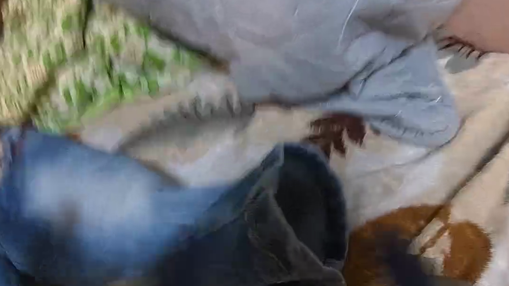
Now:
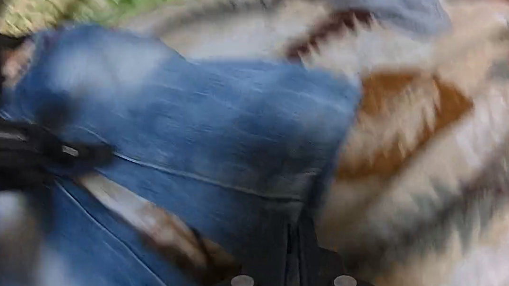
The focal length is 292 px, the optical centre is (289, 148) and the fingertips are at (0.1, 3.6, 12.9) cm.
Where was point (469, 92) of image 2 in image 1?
[486, 226]
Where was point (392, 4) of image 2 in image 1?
[387, 102]
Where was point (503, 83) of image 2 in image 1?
out of view
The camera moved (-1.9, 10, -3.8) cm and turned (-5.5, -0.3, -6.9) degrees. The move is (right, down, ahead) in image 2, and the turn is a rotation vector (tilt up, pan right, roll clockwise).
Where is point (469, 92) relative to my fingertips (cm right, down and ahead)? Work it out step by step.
Same point in image 1: (486, 226)
Lens distortion: too large to triangulate
Depth by eye ≈ 20.6 cm
Right of the camera ≈ 14.9 cm
Down from the camera ≈ -4.6 cm
From the fingertips = (right, down, depth) − fingertips = (14.9, -4.6, 20.6) − (0.1, 3.6, 12.9) = (14.8, -8.2, 7.7) cm
Between the fingers? no
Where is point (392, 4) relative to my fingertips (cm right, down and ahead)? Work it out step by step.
Same point in image 1: (387, 102)
Lens distortion: too large to triangulate
Depth by eye ≈ 26.7 cm
Right of the camera ≈ 10.8 cm
Down from the camera ≈ -15.2 cm
From the fingertips = (right, down, depth) − fingertips = (10.8, -15.2, 26.7) − (0.1, 3.6, 12.9) = (10.7, -18.8, 13.8) cm
Between the fingers? no
